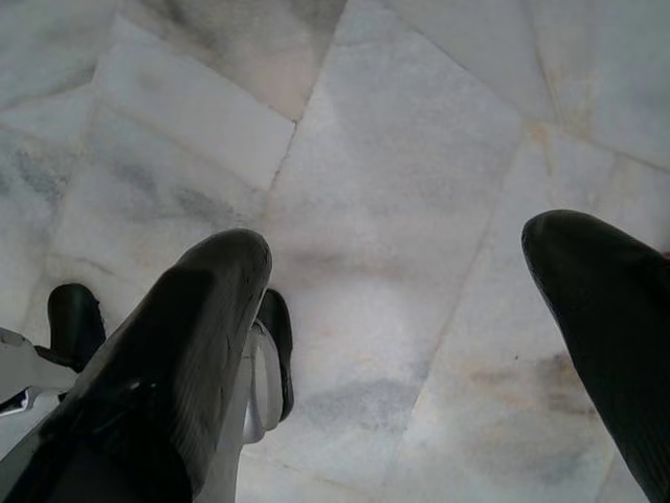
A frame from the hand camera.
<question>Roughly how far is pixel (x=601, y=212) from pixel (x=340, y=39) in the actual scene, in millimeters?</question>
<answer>I'd say 478 mm.</answer>
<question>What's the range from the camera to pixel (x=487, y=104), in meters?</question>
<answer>Around 0.646 m.</answer>
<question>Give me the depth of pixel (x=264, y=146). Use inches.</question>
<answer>Roughly 25.0 in.</answer>
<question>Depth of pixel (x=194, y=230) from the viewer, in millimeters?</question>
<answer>That's 631 mm.</answer>
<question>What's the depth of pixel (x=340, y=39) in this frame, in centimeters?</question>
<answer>Roughly 63.7 cm from the viewpoint.</answer>
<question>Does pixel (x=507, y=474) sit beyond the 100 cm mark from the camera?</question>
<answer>no</answer>
